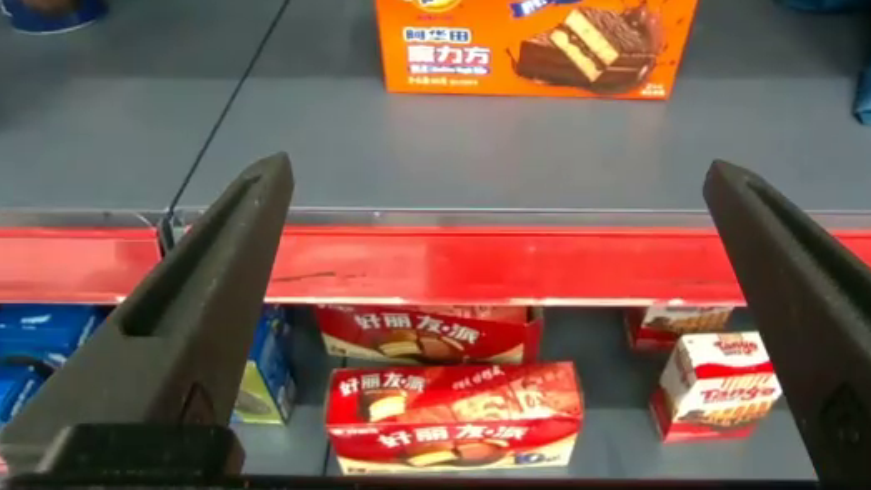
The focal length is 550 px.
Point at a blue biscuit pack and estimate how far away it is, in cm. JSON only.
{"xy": [39, 332], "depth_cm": 54.0}
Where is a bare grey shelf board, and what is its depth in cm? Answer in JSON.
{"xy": [517, 157], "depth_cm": 29.9}
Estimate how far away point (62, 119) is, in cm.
32.4
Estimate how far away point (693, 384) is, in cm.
51.6
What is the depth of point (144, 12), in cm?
42.7
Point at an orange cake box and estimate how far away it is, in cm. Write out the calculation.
Position in the image: (453, 417)
Edge pixels: (327, 422), (581, 413)
Size in pixels = sqrt((581 - 327)^2 + (422 - 413)^2) = 254 px
Actual size: about 23.1 cm
Distance = focal length * actual size / size in pixels = 550 * 23.1 / 254 = 50.0 cm
